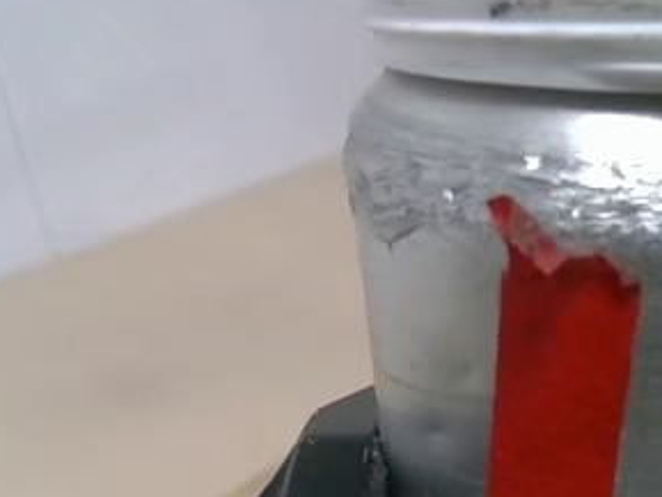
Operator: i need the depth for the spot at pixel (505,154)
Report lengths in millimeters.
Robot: Roughly 60 mm.
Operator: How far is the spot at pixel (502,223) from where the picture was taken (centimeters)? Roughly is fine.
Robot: Roughly 6 cm.
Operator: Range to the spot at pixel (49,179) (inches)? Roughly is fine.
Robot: Roughly 29 in.
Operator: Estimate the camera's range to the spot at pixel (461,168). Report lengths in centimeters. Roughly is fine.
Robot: Roughly 6 cm.
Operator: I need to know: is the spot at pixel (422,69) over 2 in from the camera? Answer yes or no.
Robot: Yes.
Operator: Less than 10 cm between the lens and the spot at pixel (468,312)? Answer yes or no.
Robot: Yes.
